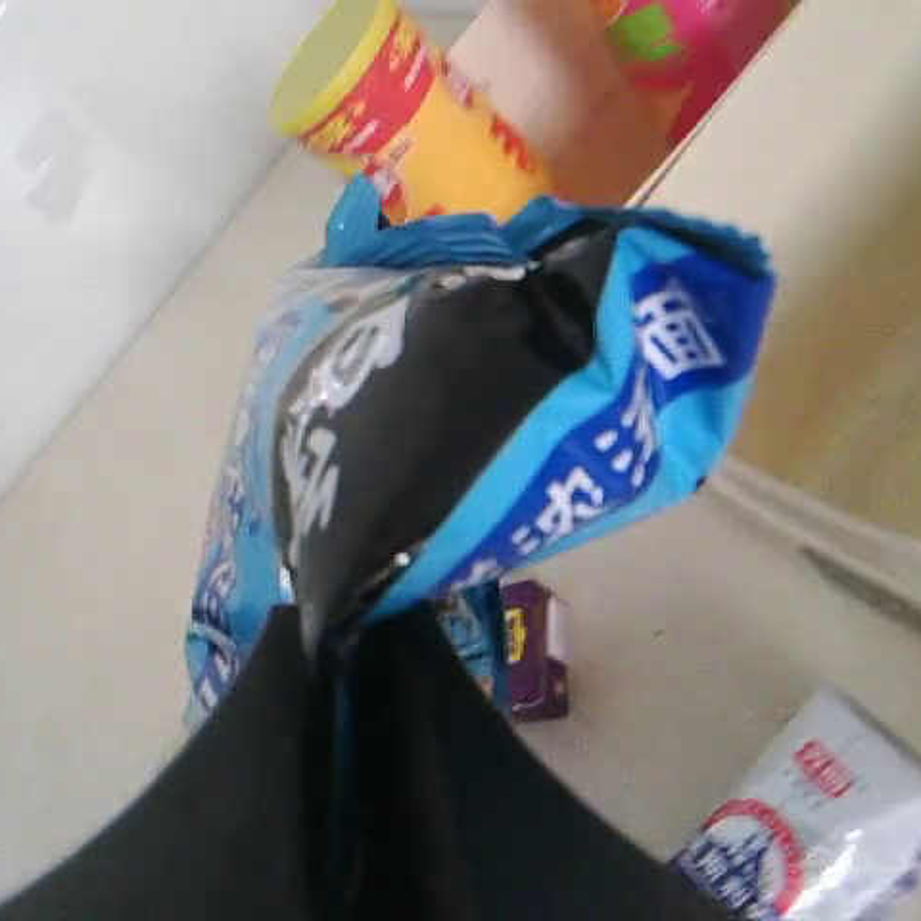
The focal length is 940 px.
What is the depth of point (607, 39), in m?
0.398
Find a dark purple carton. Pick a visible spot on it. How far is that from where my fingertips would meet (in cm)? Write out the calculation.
Where the fingertips would meet: pixel (351, 671), depth: about 12.0 cm
Dark purple carton: pixel (536, 614), depth: about 40.5 cm
Ahead = object depth - fingertip depth = 40.5 - 12.0 = 28.5 cm
Right of the fingertips: about 7.8 cm
Down from the fingertips: about 5.1 cm
Distance = sqrt(ahead^2 + right^2 + down^2) = sqrt(28.5^2 + 7.8^2 + 5.1^2) = 30.0 cm
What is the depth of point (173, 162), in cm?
86.8
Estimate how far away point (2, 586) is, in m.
0.852
